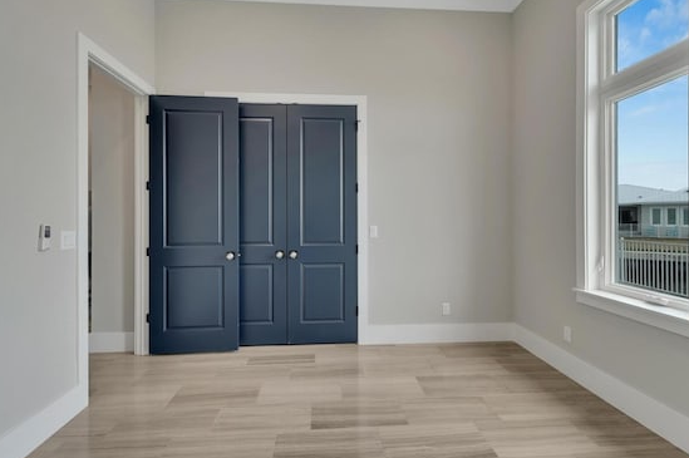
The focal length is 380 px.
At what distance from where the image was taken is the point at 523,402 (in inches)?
104

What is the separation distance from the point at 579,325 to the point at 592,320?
17 cm

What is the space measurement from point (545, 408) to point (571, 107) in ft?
7.30

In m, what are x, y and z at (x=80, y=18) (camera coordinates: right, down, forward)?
(-1.73, -1.39, 2.50)

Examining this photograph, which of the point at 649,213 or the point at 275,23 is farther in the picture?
the point at 275,23

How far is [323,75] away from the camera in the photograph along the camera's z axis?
3.81m

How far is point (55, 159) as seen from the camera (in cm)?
230

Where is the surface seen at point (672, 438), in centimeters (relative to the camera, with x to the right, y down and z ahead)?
(182, 116, 216)

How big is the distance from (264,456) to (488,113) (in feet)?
11.8

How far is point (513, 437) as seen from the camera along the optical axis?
2.22 m

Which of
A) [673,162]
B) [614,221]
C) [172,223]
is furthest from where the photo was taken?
[172,223]

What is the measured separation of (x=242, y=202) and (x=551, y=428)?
9.92 ft

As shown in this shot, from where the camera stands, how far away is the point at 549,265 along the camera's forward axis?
11.0ft

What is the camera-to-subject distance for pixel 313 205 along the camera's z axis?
382cm

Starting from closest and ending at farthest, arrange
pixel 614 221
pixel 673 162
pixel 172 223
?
pixel 673 162 < pixel 614 221 < pixel 172 223

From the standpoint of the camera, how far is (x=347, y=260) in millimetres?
3866

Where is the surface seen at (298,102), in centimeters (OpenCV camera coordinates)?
(-46, -125, 377)

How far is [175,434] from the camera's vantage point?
228 cm

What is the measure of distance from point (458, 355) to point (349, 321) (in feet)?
3.53

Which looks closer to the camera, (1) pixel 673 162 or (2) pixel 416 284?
(1) pixel 673 162

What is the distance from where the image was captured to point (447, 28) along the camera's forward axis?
3.88 metres

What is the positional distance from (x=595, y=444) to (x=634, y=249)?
1291mm

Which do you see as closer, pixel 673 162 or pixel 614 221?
pixel 673 162
